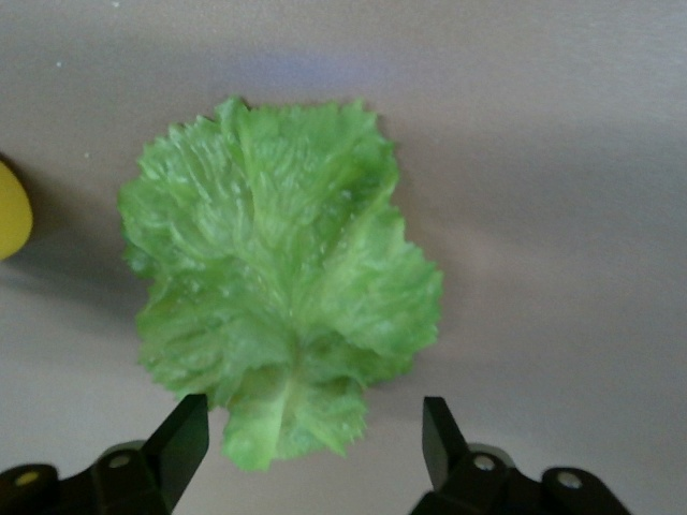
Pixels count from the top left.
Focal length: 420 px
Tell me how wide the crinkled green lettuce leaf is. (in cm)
10.2 cm
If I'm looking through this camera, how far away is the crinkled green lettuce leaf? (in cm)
14.7 cm
